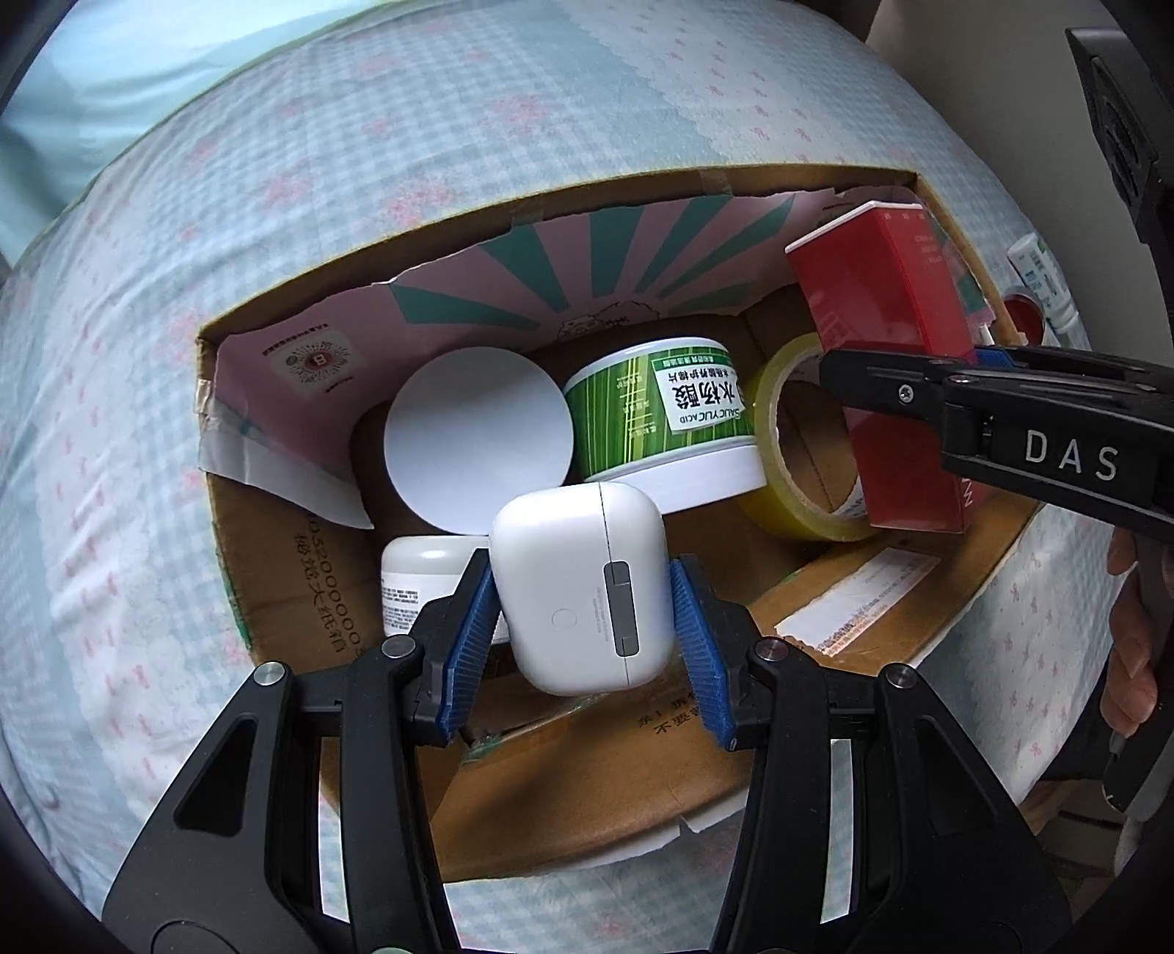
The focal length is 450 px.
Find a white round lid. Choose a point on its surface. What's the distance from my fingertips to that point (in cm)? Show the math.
Where the fingertips would meet: pixel (586, 567), depth ≈ 13.1 cm
White round lid: pixel (478, 432), depth ≈ 15.4 cm
Forward = object depth − fingertip depth = 15.4 − 13.1 = 2.3 cm
Right of the fingertips ≈ -3.8 cm
Down from the fingertips ≈ -4.1 cm
Distance = √(forward² + right² + down²) = √(2.3² + (-3.8)² + (-4.1)²) = 6.0 cm
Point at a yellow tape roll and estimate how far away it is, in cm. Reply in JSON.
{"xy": [780, 508], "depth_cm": 17.2}
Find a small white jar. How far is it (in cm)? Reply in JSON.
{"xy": [422, 571], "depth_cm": 13.3}
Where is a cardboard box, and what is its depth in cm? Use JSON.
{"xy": [523, 806], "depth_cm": 10.2}
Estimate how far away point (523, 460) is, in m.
0.154
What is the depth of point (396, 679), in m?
0.065
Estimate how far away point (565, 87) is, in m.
0.256
